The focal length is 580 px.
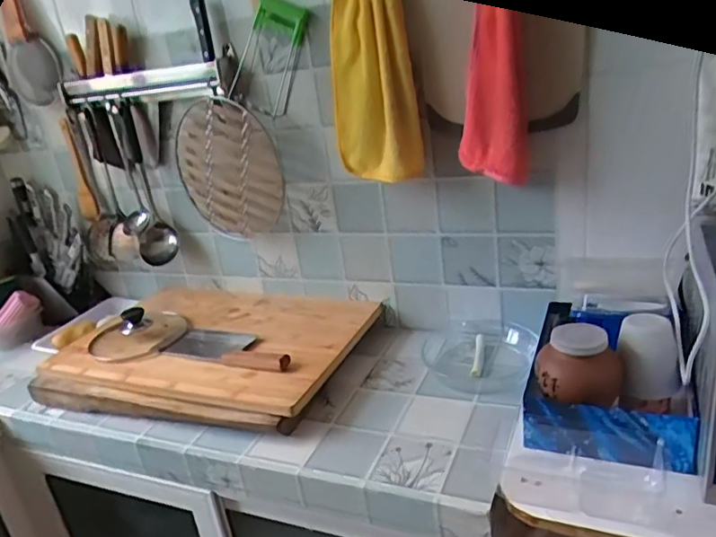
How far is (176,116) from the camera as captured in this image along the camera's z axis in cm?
116.1

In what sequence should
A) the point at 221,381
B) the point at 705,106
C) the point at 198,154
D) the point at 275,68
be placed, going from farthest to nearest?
the point at 198,154, the point at 275,68, the point at 221,381, the point at 705,106

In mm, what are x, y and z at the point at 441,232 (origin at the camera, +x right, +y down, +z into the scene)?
(153, -67, 1067)

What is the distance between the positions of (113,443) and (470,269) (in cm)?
68.2

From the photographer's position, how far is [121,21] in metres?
1.137

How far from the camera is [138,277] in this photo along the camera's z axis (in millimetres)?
1401

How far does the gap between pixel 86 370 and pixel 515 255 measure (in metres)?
0.790

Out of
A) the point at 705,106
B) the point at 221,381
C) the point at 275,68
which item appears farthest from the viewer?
the point at 275,68

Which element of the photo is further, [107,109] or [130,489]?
[107,109]

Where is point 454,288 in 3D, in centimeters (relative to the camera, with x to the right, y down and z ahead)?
(18.1, 3.8, 109.8)

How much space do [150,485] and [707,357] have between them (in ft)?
2.797

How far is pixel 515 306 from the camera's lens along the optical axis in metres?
1.064

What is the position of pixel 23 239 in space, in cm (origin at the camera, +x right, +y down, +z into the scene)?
(-78.7, -6.9, 137.6)

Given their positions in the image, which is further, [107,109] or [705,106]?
[107,109]

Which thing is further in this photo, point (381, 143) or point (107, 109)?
point (107, 109)

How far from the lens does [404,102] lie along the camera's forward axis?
90.9 cm

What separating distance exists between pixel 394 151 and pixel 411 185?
8.9 cm

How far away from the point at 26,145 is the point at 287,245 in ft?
2.373

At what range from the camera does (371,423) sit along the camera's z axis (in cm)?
91.5

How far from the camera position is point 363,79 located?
3.048ft

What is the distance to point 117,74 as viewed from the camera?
116.7 centimetres

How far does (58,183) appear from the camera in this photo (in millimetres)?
1418

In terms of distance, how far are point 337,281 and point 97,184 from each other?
0.590 metres
